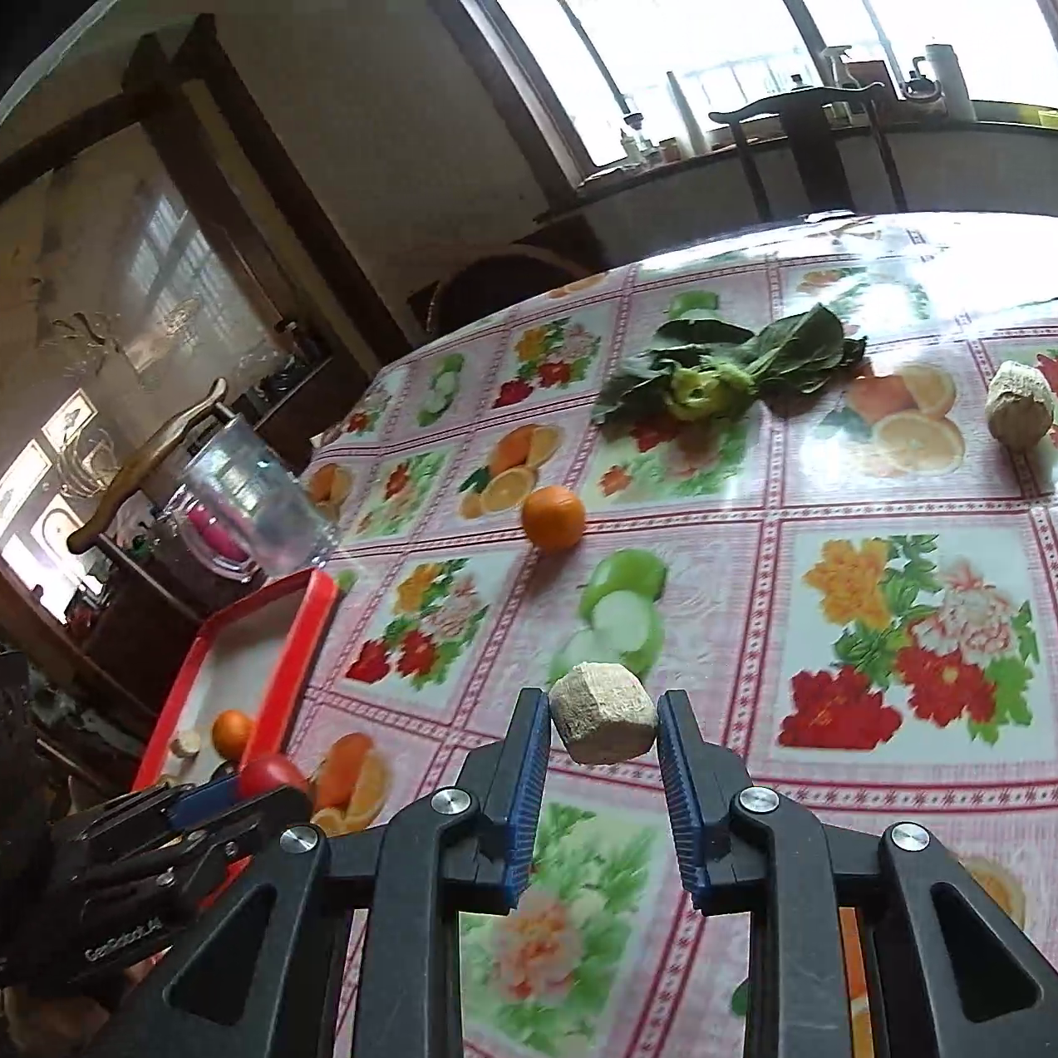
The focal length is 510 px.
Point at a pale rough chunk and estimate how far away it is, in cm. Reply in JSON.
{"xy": [602, 711], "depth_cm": 11.2}
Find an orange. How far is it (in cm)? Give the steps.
Location: (551, 512)
Edge pixels: (549, 486), (558, 550)
Span in pixels = sqrt((558 - 549)**2 + (550 - 486)**2) = 65 px
Physical span ~ 3.2 cm
Depth = focal length * physical span / span in pixels = 510 * 3.2 / 65 = 25.1 cm
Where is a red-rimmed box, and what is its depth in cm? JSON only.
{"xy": [274, 632], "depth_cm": 35.8}
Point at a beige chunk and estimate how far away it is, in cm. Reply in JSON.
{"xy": [1022, 399], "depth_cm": 15.5}
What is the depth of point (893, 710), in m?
0.143
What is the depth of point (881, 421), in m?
0.223
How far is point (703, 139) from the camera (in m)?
1.049
